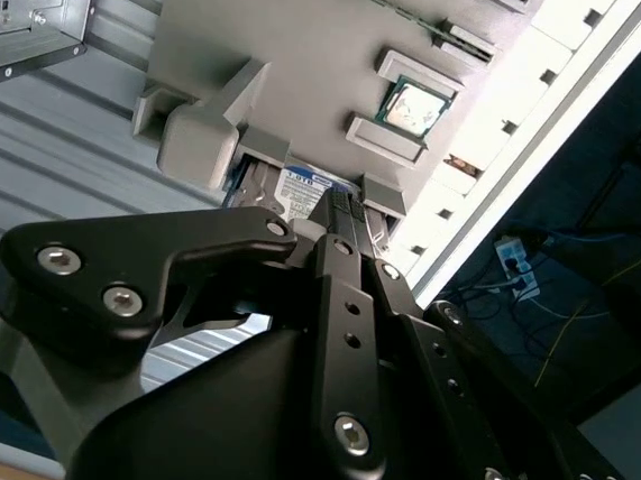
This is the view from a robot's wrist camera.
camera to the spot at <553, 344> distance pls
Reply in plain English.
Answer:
From the lens, the spot at <553, 344> is about 58.7 in away.
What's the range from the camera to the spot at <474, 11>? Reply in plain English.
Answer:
The distance from the camera to the spot at <474, 11> comes out to 11.1 in.
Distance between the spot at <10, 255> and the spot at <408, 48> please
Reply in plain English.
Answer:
The actual distance between the spot at <10, 255> and the spot at <408, 48> is close to 11.0 in.
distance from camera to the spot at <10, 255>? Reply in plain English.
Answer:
The distance from the camera to the spot at <10, 255> is 2.7 in.
